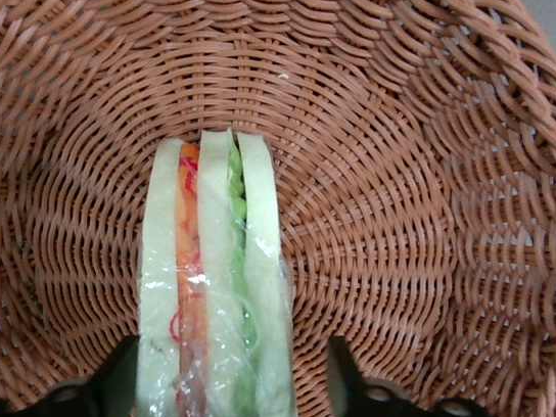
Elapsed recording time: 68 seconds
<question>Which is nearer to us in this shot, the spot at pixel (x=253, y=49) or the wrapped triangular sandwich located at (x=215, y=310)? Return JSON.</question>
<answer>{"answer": "wrapped triangular sandwich located at (x=215, y=310)"}</answer>
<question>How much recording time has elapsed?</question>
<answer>The elapsed recording time is 68 seconds.</answer>
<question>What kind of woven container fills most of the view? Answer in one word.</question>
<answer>Basket</answer>
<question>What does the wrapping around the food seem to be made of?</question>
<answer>It seems to be made of clear plastic.</answer>
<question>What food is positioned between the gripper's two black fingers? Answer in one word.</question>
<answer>Sandwich</answer>
